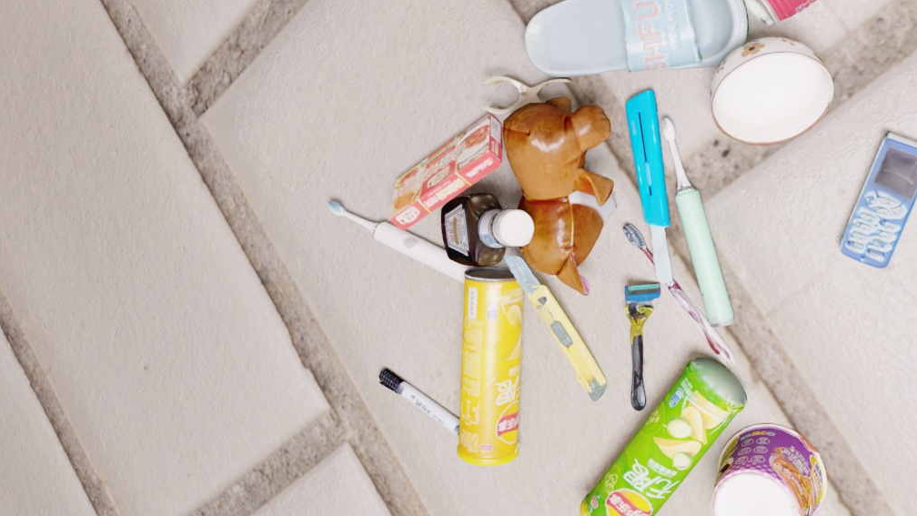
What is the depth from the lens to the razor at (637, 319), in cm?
90.3
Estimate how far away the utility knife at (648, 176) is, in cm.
87.8
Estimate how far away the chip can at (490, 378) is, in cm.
94.7
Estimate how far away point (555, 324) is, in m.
0.910
